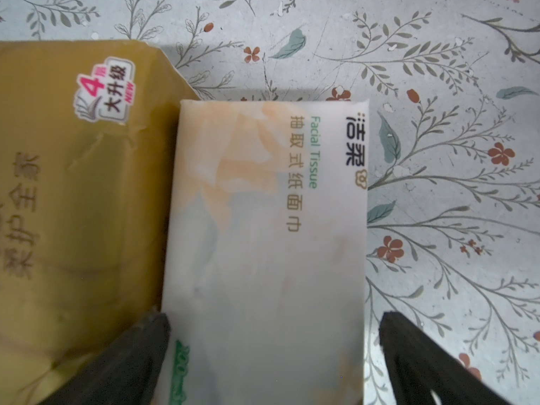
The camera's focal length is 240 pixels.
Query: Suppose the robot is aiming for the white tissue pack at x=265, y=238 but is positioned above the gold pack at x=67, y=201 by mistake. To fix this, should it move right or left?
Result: Right.
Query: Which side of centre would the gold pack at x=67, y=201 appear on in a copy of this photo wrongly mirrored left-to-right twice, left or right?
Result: Left.
